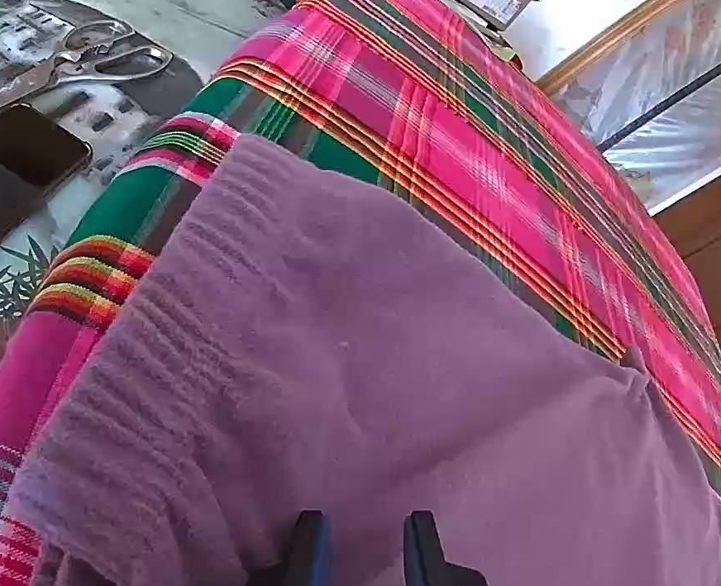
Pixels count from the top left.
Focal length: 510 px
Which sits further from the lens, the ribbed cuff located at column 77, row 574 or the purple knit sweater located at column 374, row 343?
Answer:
The purple knit sweater lies farther out.
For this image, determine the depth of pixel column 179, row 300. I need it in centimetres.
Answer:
I'd estimate 11.0 cm.
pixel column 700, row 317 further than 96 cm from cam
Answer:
No
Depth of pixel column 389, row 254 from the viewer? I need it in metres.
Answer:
0.166 m or so.
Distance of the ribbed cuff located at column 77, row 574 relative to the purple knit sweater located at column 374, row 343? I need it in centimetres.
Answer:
Best guess: 10.6 cm.
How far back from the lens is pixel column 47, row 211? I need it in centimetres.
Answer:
I'd estimate 25.2 cm.
